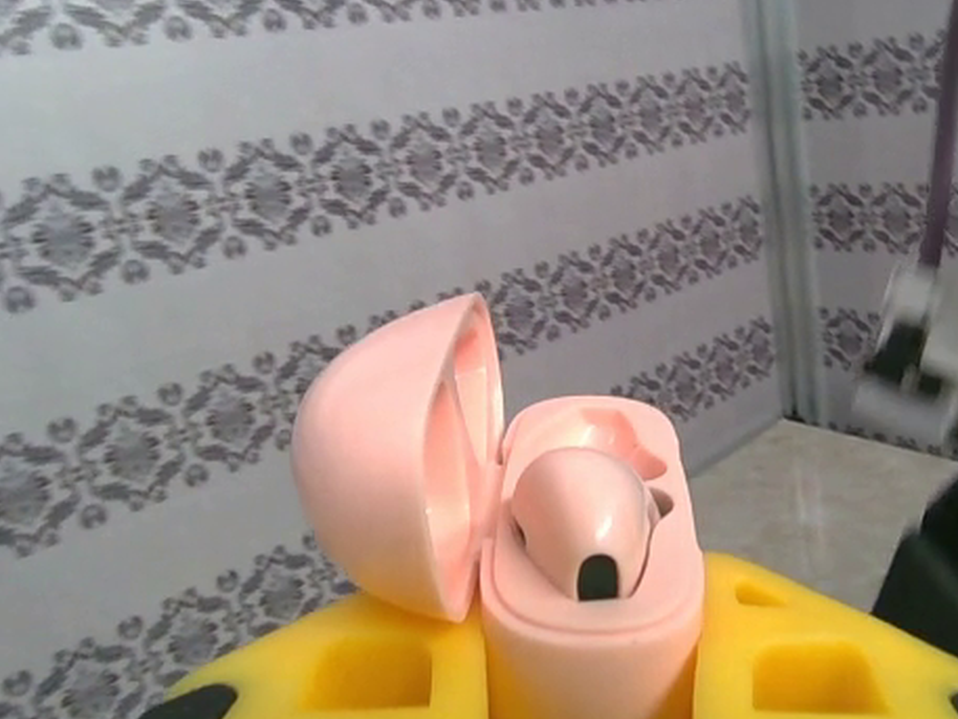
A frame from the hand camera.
What width must the gripper clear to close on the tiny pale-pink stemmed earbud?
Maybe 0.5 in.
